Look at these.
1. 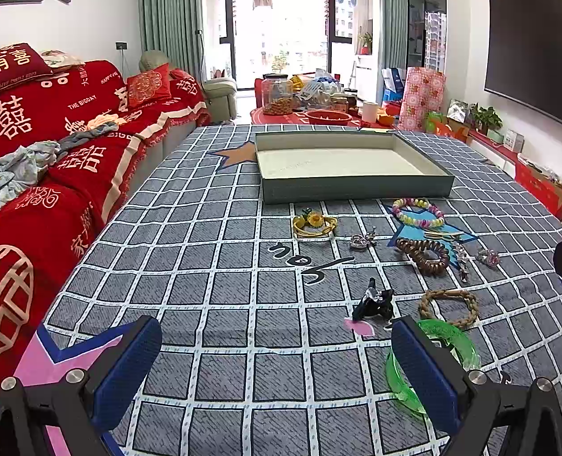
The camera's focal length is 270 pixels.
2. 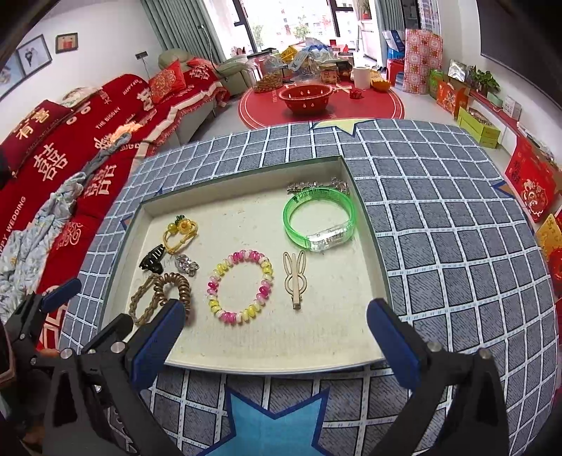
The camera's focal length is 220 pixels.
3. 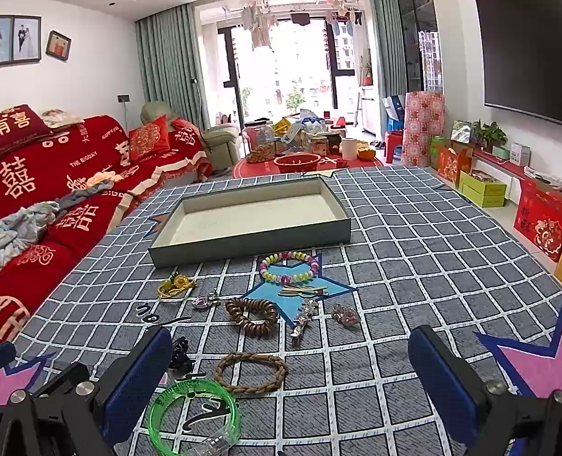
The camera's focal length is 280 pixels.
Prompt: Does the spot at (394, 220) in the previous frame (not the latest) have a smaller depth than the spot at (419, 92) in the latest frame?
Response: Yes

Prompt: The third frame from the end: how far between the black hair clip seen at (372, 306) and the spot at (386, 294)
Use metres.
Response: Approx. 0.015 m

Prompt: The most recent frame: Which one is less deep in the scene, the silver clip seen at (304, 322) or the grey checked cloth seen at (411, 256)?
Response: The silver clip

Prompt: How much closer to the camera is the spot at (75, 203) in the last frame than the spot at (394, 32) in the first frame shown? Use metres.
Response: 1.478 m

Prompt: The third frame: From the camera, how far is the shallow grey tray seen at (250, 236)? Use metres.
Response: Approx. 0.368 m

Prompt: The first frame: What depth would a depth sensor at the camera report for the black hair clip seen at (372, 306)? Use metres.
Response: Approx. 0.197 m

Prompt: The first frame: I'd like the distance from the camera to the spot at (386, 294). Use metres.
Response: Approx. 0.196 m

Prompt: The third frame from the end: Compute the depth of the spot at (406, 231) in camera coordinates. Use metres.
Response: Approx. 0.294 m

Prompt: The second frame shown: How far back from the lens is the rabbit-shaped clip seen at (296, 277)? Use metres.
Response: Approx. 0.189 m

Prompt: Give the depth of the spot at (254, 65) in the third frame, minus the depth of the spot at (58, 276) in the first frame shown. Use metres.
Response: 3.608 m

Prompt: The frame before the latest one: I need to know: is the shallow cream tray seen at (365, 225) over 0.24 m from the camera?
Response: No

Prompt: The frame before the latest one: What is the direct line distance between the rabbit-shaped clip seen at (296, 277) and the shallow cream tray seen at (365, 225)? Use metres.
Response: Approx. 0.077 m

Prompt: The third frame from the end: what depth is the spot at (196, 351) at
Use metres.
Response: Approx. 0.176 m

